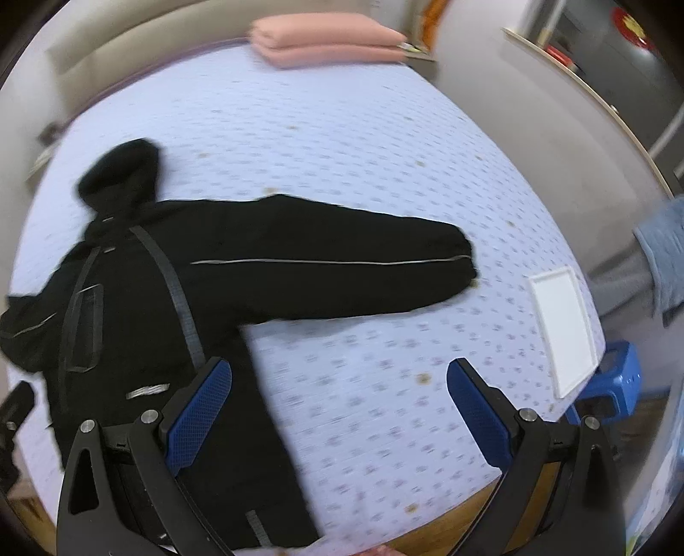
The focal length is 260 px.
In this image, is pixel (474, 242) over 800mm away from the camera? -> No
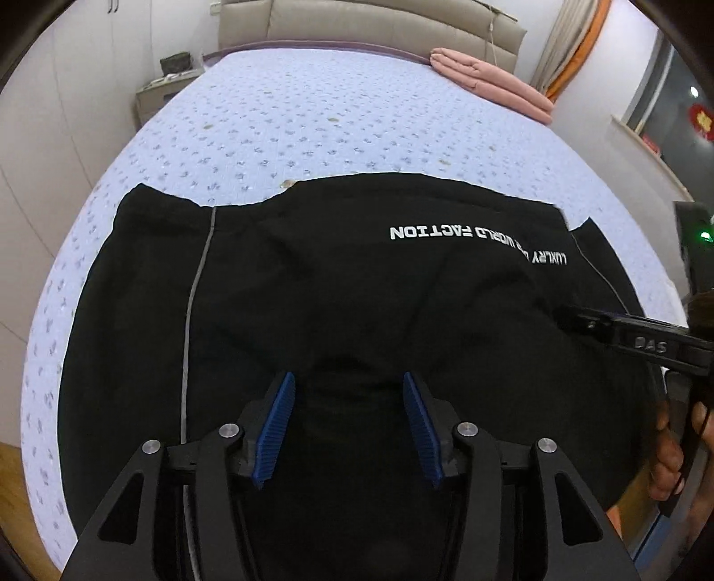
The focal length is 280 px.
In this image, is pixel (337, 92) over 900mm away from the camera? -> No
